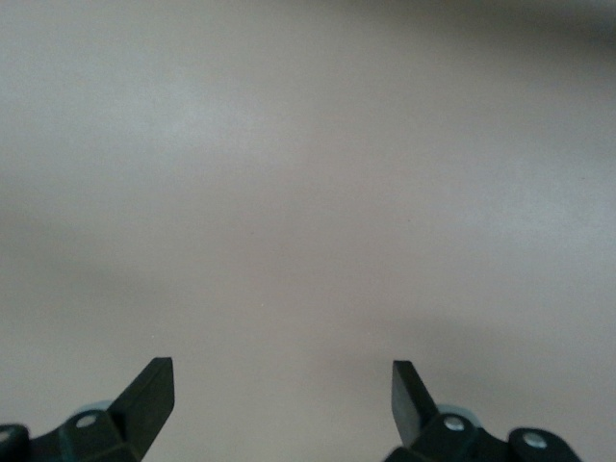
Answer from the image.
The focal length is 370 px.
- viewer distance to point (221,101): 0.515 metres.
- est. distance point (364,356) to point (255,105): 0.387 metres.
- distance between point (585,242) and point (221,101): 0.541 metres.
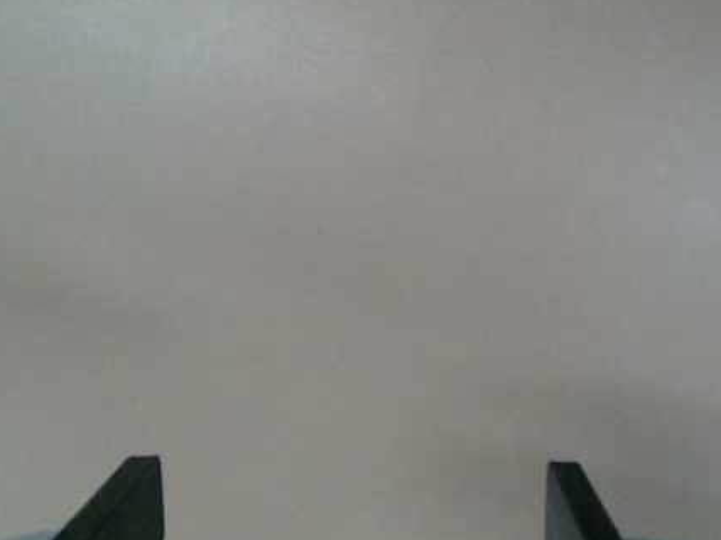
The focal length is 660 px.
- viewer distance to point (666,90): 0.490 metres.
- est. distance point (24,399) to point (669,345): 0.542 metres.
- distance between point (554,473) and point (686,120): 0.434 metres.
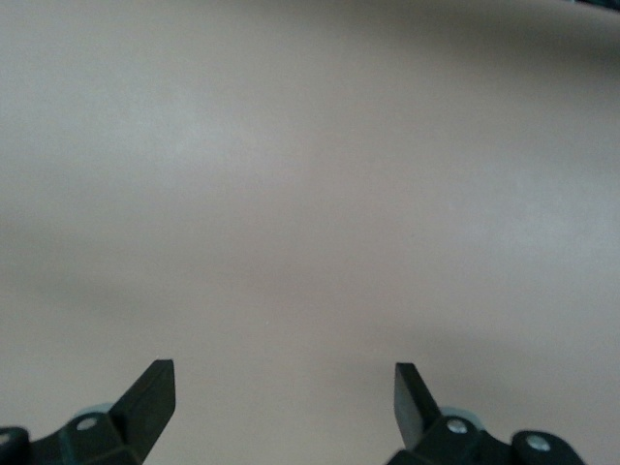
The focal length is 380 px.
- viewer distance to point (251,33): 0.518 metres.
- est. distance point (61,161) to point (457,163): 0.562 metres.
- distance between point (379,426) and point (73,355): 0.460 metres.
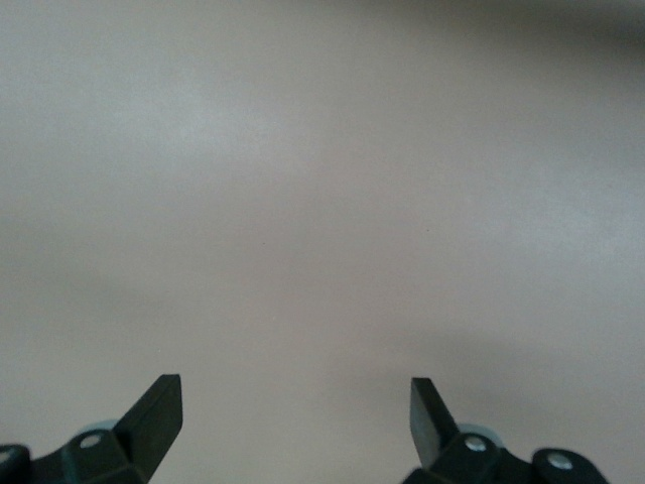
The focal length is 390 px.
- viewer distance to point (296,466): 0.551 metres.
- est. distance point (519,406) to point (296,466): 0.322 metres.
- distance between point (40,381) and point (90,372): 0.075 metres.
